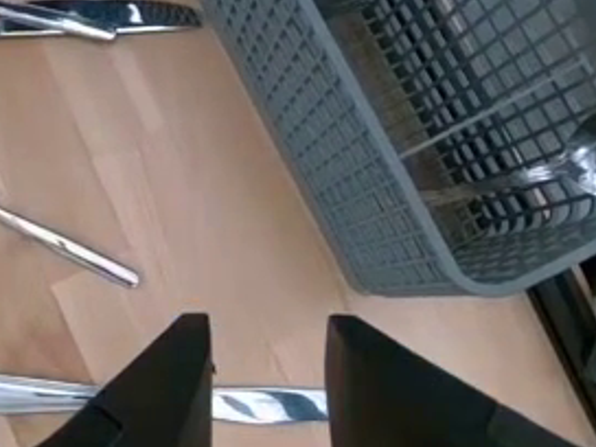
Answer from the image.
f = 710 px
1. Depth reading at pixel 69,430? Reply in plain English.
The camera's distance to pixel 69,430 comes out to 6.7 cm.
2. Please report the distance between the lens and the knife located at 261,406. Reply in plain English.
The knife located at 261,406 sits 37.9 cm from the camera.
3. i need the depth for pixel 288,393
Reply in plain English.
The depth at pixel 288,393 is 38.4 cm.
